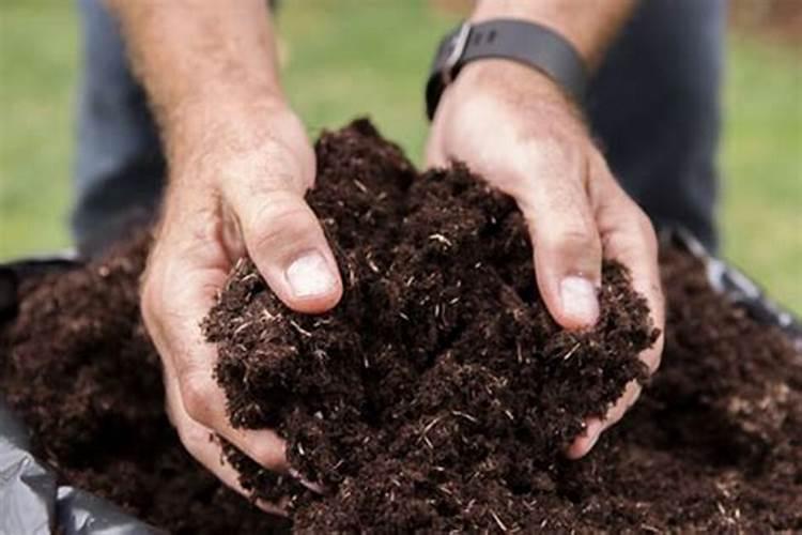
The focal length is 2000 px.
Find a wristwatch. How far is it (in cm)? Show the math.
Pixel: (509, 48)
Edges: (434, 57), (577, 55)
Size in the image = √((577 − 434)² + (57 − 55)²) = 143 px
Real size ≈ 7.0 cm
Distance from the camera = focal length × real size / size in the image = 2000 × 7.0 / 143 = 97.9 cm
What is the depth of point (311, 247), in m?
0.789
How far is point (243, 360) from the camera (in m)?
0.759
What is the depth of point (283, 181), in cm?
82.9
